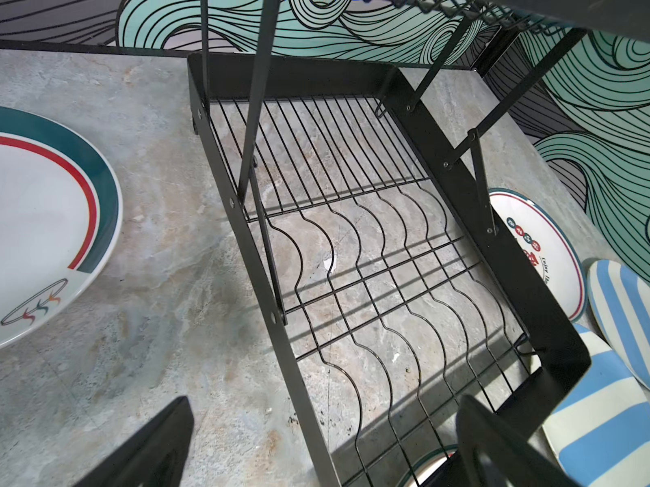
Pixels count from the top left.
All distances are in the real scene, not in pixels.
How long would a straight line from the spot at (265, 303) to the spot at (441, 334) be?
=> 0.194 metres.
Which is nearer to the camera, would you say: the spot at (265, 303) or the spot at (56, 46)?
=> The spot at (265, 303).
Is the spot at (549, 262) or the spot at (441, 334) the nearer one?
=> The spot at (441, 334).
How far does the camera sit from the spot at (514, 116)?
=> 0.656 metres.
